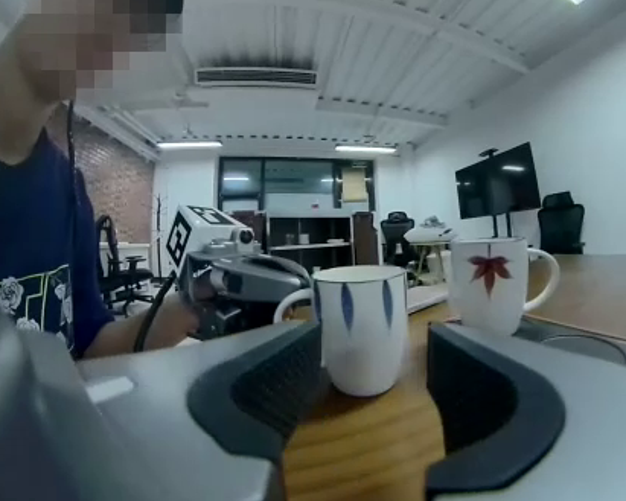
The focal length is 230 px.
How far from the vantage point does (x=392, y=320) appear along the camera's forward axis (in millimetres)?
153

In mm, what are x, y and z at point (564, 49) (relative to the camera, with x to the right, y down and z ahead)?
(2638, -2169, 898)

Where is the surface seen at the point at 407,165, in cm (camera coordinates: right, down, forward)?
(208.6, -191.7, 460.1)

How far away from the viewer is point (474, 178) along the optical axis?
245.1cm

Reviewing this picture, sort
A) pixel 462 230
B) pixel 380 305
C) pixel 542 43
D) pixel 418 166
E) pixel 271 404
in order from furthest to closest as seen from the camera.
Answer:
1. pixel 418 166
2. pixel 462 230
3. pixel 542 43
4. pixel 380 305
5. pixel 271 404

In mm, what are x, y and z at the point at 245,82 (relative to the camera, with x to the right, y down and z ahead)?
(-894, -1898, 2305)

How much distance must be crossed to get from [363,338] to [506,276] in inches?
5.40

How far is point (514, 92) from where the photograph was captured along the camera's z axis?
1768 mm

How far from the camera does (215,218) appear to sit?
29.2 cm

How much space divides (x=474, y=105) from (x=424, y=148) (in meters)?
1.591

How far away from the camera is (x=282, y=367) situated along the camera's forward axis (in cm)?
8.5

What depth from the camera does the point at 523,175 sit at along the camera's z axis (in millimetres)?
1614

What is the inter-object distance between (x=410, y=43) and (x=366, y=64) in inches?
25.92

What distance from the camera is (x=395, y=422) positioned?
0.439 feet

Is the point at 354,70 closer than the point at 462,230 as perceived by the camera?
Yes

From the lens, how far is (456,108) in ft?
9.671

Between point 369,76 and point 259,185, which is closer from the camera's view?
point 369,76

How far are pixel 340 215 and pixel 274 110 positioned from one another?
2.292 m

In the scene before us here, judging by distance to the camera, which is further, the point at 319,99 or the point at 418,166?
the point at 418,166

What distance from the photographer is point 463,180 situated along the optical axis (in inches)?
105.80

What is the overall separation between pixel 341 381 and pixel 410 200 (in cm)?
512.1

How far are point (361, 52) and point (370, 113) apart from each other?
1.267 metres

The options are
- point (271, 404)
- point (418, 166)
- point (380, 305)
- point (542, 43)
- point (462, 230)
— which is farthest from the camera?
point (418, 166)
